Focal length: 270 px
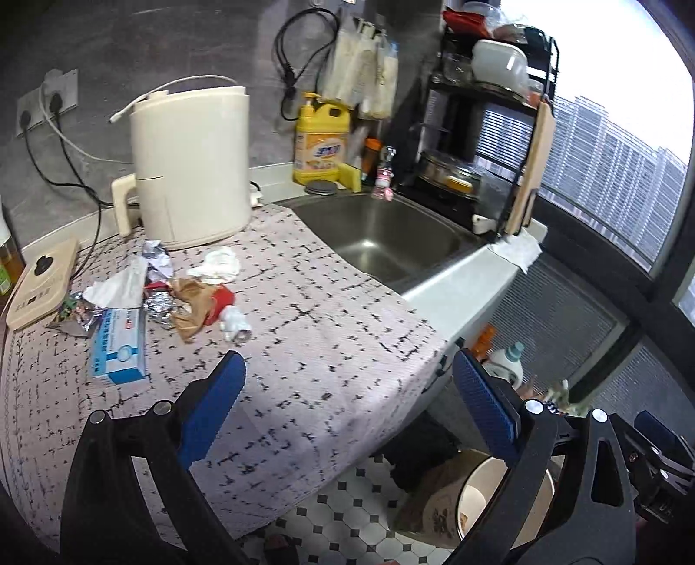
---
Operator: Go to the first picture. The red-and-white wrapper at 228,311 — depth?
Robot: Roughly 10.8 inches.
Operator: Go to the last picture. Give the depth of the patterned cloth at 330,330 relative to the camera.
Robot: Roughly 11.9 inches.
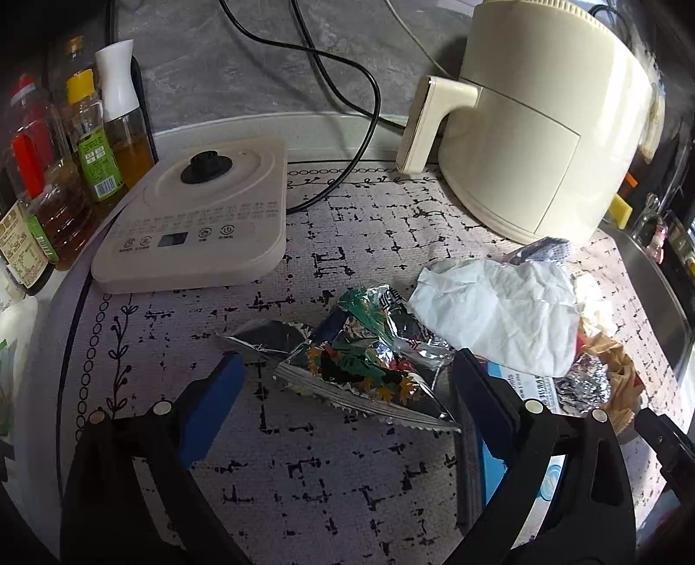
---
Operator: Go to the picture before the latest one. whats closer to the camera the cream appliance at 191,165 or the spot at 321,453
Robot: The spot at 321,453.
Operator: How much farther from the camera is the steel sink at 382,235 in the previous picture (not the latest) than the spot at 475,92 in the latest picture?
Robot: 20.5 inches.
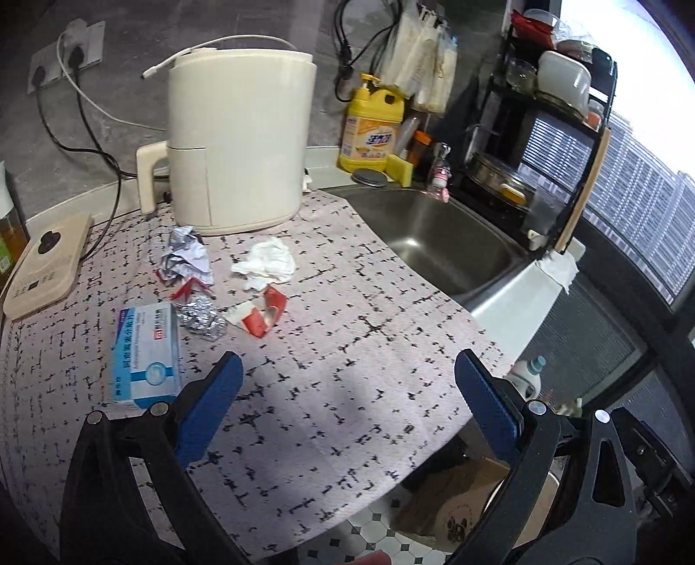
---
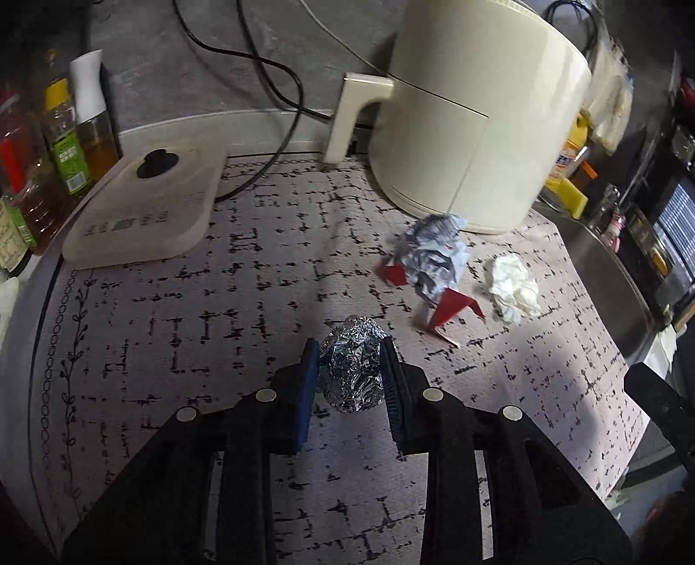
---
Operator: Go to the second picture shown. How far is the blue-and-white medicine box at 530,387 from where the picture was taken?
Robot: Roughly 4.6 inches.
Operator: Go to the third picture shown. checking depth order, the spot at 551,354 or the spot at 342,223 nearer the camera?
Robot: The spot at 342,223.
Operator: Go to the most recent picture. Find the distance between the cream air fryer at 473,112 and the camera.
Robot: Roughly 6.8 inches.
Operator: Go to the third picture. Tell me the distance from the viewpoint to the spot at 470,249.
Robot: Roughly 22.8 inches.
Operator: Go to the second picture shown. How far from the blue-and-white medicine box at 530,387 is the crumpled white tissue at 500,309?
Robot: Roughly 2.1 inches.
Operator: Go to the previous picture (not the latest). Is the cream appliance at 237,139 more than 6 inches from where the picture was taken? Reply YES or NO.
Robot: YES.
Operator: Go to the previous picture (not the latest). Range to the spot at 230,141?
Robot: Roughly 10.2 inches.
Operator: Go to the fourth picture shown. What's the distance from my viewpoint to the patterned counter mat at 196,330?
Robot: Roughly 6.4 inches.
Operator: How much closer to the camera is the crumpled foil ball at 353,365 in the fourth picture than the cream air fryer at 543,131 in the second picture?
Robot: 1.0 inches.
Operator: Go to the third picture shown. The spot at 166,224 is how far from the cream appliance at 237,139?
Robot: Roughly 7.7 inches.
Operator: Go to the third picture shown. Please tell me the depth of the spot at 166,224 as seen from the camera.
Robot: Roughly 13.7 inches.
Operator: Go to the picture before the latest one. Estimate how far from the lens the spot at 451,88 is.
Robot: Roughly 22.0 inches.
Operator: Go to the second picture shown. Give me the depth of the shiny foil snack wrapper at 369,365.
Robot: Roughly 4.2 inches.
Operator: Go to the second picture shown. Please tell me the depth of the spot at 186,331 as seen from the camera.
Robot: Roughly 5.9 inches.
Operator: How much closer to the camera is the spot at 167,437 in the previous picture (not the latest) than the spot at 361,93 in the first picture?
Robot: 21.1 inches.
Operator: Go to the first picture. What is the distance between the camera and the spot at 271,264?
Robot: Roughly 15.3 inches.
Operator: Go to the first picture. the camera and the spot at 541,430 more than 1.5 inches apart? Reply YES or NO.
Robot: YES.
